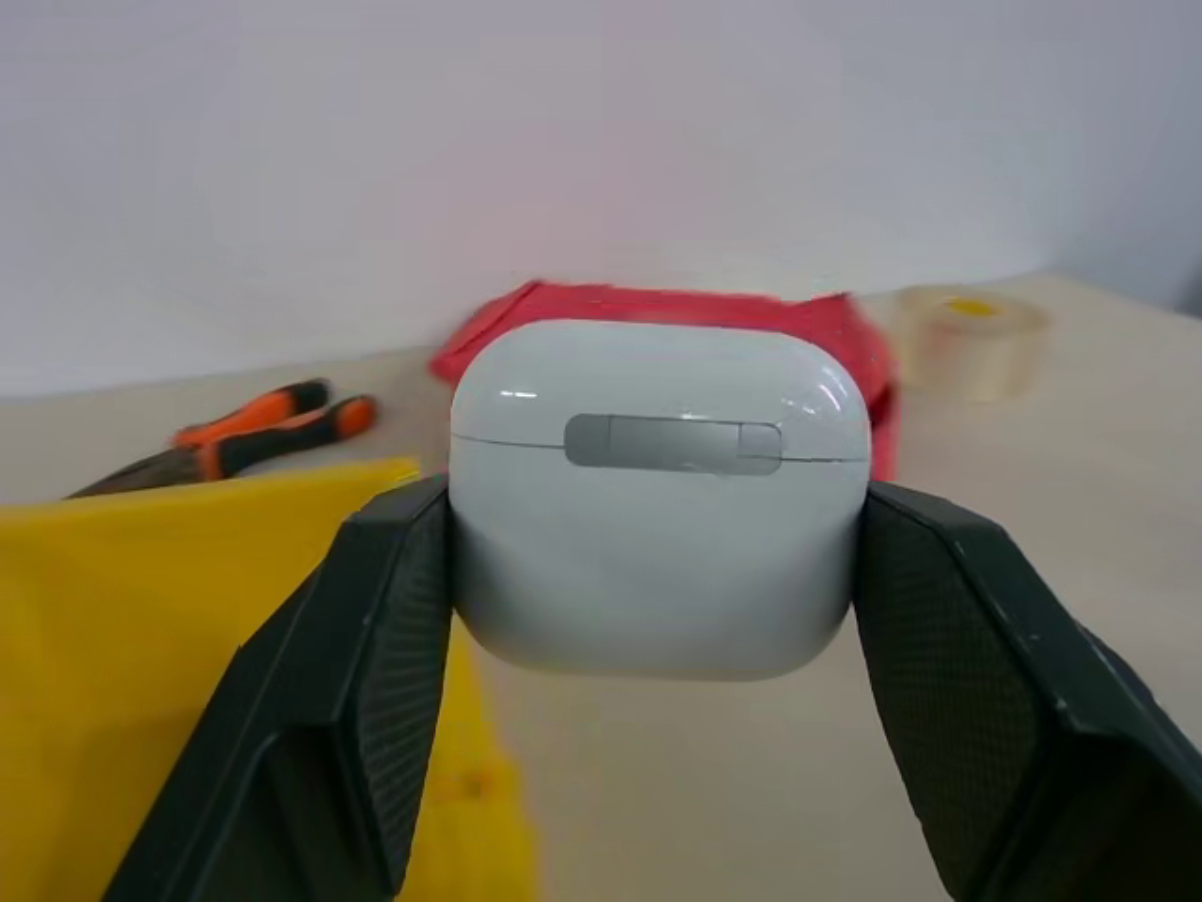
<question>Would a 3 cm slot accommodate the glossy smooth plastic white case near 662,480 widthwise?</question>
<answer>no</answer>
